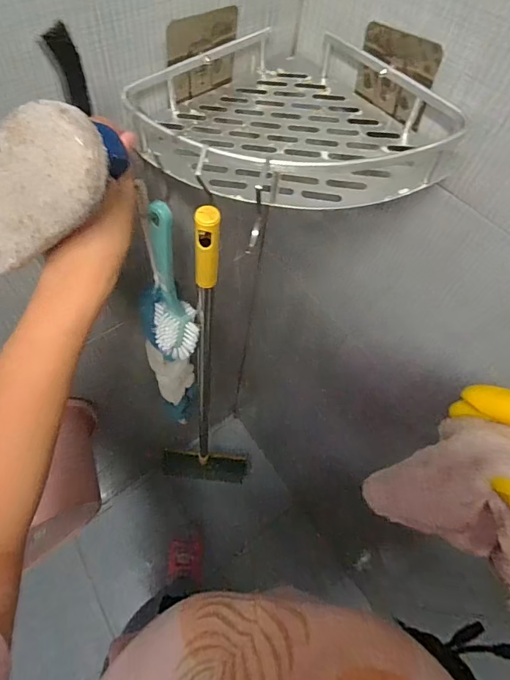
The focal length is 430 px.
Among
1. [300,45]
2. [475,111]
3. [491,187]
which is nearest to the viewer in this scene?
[475,111]

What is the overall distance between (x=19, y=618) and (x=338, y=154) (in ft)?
4.381

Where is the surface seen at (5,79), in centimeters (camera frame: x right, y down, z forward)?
(-17.7, -18.5, 25.6)

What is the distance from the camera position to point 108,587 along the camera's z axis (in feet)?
4.212

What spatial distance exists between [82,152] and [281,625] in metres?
0.315

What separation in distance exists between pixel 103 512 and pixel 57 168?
1.271 meters

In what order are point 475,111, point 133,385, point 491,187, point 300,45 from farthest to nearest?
point 133,385, point 300,45, point 491,187, point 475,111

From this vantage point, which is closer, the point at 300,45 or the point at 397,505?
the point at 397,505

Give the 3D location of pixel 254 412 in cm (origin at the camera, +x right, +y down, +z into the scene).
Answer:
(-1.5, 20.3, 149.3)

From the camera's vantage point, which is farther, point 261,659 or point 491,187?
point 491,187

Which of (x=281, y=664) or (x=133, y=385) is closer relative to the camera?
(x=281, y=664)

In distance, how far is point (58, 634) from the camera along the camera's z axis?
1217mm

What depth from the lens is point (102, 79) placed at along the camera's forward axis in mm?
302

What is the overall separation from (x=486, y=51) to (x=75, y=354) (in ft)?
1.180

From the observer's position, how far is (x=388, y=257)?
1.663ft

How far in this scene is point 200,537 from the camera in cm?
134.7

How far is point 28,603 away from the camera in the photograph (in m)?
1.199

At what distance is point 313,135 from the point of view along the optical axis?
356 millimetres

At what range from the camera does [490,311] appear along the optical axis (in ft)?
1.428

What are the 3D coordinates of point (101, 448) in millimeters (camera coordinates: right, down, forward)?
(-456, 291, 1307)

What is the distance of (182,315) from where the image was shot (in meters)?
0.470

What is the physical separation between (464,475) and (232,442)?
3.949ft

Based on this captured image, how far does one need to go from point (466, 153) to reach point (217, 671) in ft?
1.257
